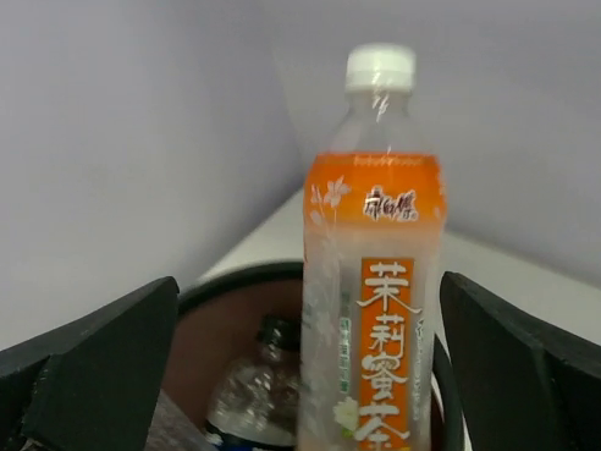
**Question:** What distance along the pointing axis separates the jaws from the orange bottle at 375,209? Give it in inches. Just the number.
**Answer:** 1.9

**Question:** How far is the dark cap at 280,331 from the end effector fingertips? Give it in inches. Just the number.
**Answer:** 6.5

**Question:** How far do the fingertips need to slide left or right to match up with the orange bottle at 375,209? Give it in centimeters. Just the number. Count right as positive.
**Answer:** 2.6

